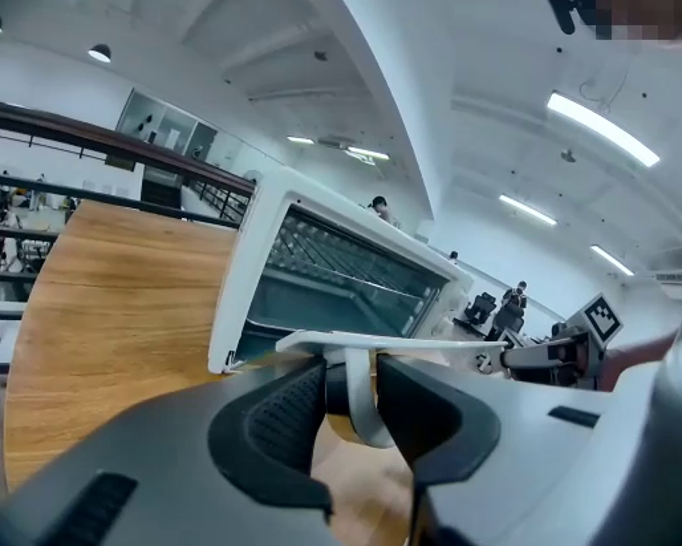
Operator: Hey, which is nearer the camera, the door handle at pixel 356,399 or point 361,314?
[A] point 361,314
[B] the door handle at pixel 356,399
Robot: B
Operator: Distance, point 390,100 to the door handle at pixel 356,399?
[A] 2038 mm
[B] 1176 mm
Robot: A
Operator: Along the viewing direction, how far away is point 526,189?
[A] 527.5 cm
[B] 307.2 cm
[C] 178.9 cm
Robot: B
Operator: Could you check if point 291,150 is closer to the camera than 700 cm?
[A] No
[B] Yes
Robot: B
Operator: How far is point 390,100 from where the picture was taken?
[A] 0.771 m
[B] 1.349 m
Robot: B
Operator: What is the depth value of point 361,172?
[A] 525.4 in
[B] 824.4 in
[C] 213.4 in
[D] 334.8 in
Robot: C
